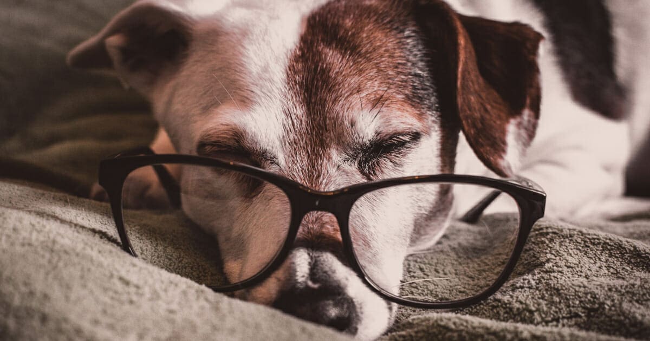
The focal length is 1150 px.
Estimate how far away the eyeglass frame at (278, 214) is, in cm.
38.3
